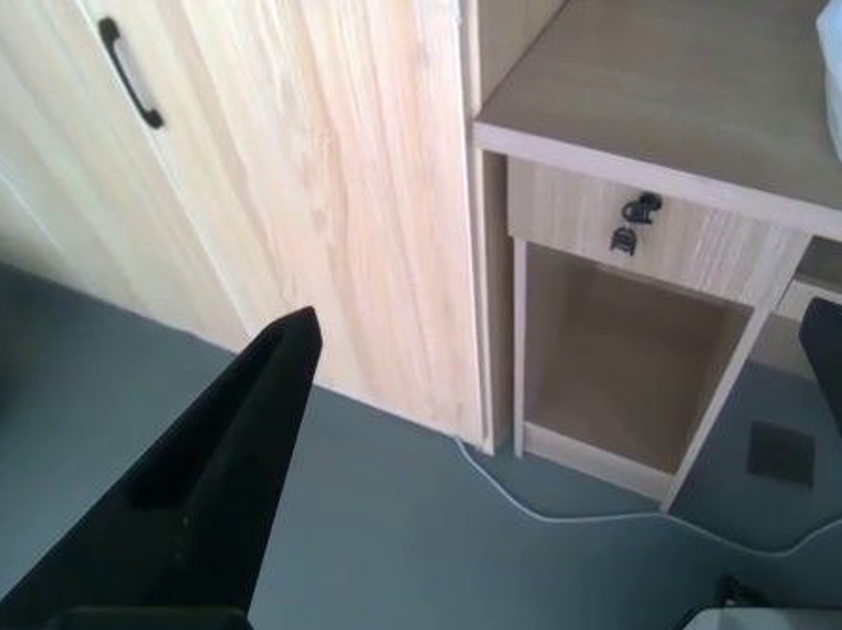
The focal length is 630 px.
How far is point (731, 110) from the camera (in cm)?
60.2
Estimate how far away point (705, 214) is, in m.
0.581
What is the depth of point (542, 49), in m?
0.664
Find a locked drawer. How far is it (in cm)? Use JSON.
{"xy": [703, 248], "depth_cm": 61.1}
